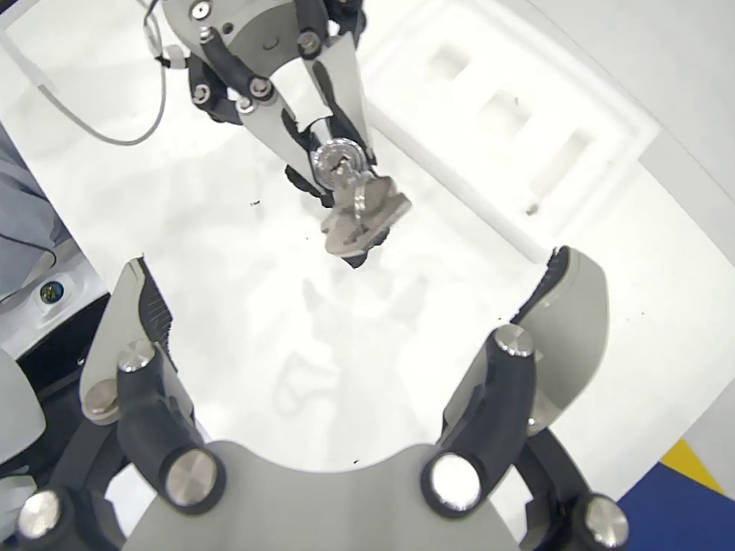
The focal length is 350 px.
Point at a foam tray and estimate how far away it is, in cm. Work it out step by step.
Location: (538, 108)
Edges: (395, 26), (605, 201)
Size in the image = √((605 - 395)² + (201 - 26)²) = 273 px
Real size ≈ 31.5 cm
Distance from the camera = focal length × real size / size in the image = 350 × 31.5 / 273 = 40.4 cm
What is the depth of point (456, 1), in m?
0.42
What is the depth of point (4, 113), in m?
0.47
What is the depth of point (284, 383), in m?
0.40
